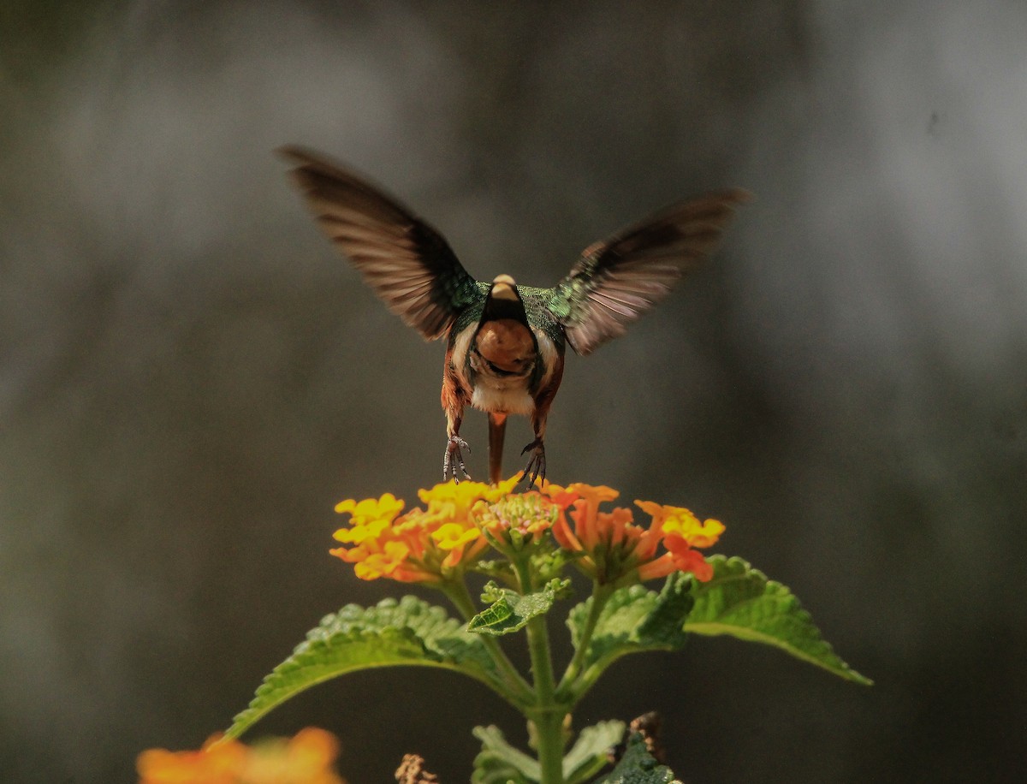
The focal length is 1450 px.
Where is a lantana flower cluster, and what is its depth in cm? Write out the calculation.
Pixel: (515, 529)
Endpoints: (337, 532), (719, 536)
Size in the image = sqrt((719 - 337)**2 + (536 - 532)**2) = 382 px
Physical size ~ 4.9 cm
Depth = focal length * physical size / size in the image = 1450 * 4.9 / 382 = 18.6 cm
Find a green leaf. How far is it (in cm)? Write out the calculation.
Pixel: (371, 650)
Endpoints: (226, 732), (477, 637)
Size in the image = sqrt((477 - 226)**2 + (732 - 637)**2) = 268 px
Physical size ~ 3.4 cm
Depth = focal length * physical size / size in the image = 1450 * 3.4 / 268 = 18.4 cm
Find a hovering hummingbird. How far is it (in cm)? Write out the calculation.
Pixel: (504, 311)
Endpoints: (319, 225), (661, 299)
Size in the image = sqrt((661 - 319)**2 + (299 - 225)**2) = 350 px
Physical size ~ 4.6 cm
Depth = focal length * physical size / size in the image = 1450 * 4.6 / 350 = 19.1 cm
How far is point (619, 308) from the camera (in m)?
0.20
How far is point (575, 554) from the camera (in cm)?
19.0
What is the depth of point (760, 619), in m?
0.19
